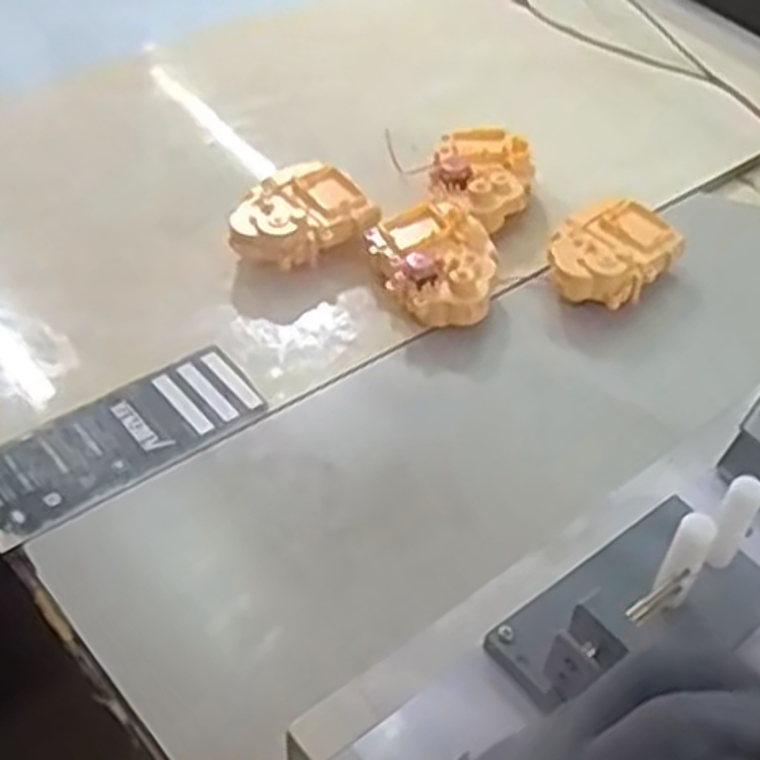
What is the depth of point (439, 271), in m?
0.647
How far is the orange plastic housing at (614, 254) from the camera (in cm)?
68.7
